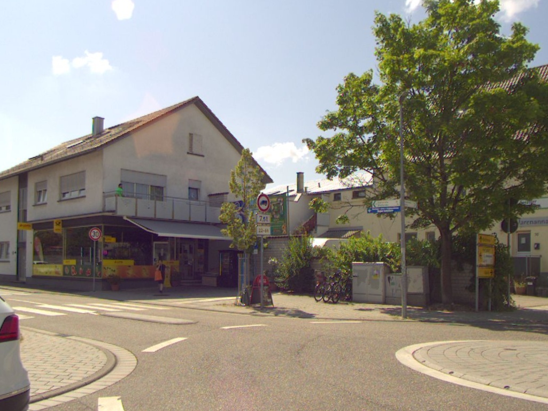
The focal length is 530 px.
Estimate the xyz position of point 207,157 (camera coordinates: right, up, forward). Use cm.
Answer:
(-393, 272, 3093)

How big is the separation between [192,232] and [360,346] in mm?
16754

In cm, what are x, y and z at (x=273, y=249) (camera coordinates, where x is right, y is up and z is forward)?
(-7, -211, 2653)

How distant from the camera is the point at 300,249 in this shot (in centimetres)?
2458

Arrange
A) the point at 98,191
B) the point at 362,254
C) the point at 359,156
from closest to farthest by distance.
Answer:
the point at 359,156
the point at 362,254
the point at 98,191

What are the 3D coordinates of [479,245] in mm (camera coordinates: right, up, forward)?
(6915, -1338, 18842)

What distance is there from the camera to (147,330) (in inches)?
425

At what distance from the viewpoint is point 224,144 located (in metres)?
32.0

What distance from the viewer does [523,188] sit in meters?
19.8

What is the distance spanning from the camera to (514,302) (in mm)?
21327

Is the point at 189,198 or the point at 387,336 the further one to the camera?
the point at 189,198

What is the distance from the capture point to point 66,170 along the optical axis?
27877 mm

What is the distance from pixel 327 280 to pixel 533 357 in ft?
43.6

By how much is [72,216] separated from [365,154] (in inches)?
599

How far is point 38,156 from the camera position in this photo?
31462mm

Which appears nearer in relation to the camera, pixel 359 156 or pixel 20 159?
pixel 359 156

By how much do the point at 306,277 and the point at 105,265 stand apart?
32.2ft

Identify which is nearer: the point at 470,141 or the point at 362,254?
the point at 470,141

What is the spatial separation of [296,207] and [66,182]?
18015 millimetres

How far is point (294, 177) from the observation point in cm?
4403

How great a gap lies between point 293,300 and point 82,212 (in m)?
12.8

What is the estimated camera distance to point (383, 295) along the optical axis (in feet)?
66.8

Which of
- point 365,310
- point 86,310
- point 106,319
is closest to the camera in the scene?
point 106,319
